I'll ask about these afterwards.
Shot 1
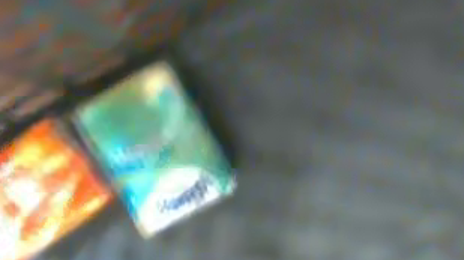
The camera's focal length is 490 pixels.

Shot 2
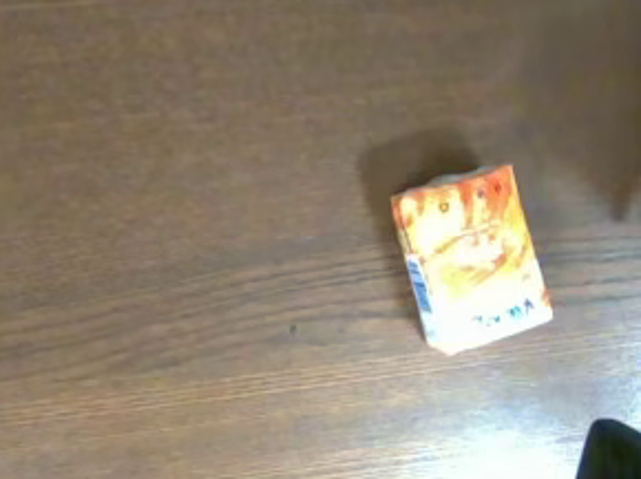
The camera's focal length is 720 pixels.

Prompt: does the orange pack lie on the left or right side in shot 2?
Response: right

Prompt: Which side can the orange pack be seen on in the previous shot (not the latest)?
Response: left

